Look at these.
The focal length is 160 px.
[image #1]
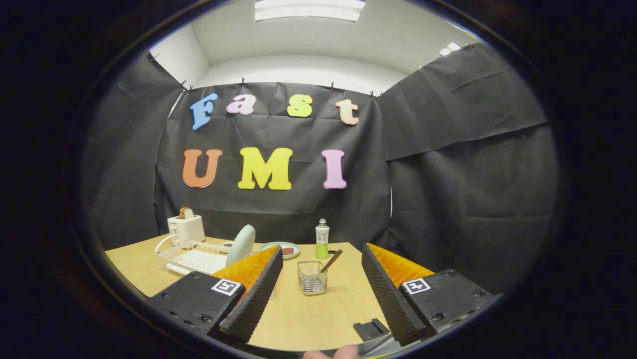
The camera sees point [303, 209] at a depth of 99.7 centimetres.
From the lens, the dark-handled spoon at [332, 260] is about 38.2 centimetres away.
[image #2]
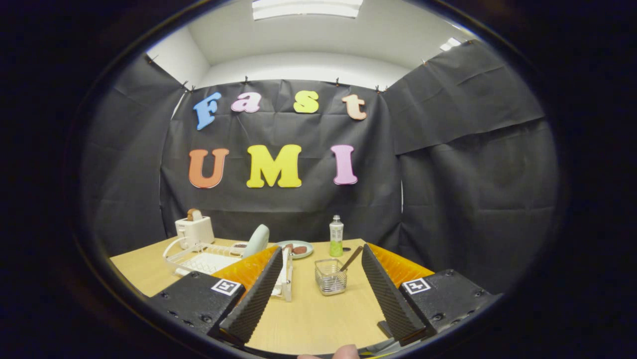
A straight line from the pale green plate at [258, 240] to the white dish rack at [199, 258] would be 37.6 centimetres long.
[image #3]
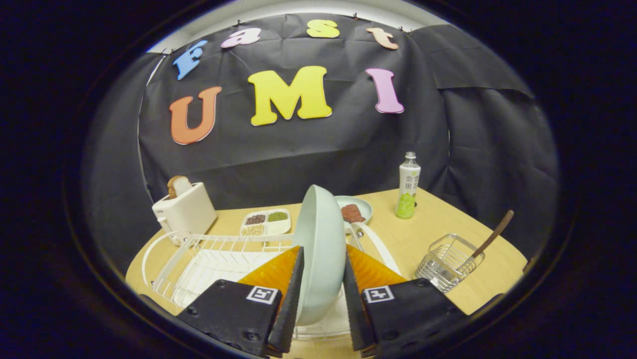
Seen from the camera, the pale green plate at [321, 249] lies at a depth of 10.6 centimetres.
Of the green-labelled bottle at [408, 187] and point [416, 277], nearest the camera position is point [416, 277].
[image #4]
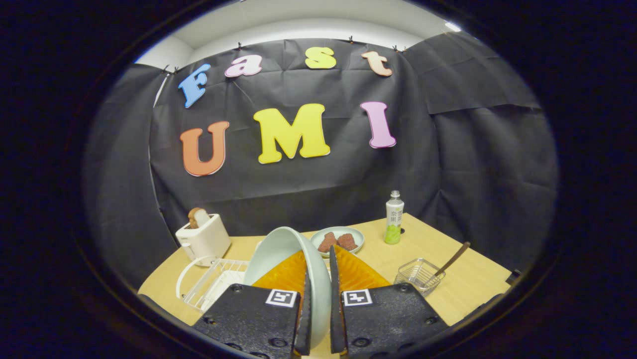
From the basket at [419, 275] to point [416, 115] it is 97.8 centimetres.
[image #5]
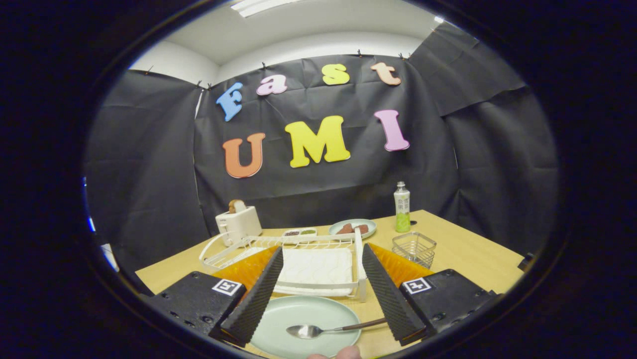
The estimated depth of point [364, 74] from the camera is 85.5 centimetres.
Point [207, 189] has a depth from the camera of 89.8 centimetres.
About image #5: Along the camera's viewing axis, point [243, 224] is 60.1 centimetres out.
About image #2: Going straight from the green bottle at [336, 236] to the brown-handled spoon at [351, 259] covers 29.2 centimetres.
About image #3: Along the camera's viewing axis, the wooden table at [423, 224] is 39.2 centimetres out.
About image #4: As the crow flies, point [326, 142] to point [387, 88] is 57.7 centimetres.
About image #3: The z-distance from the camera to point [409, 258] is 27.9 centimetres.
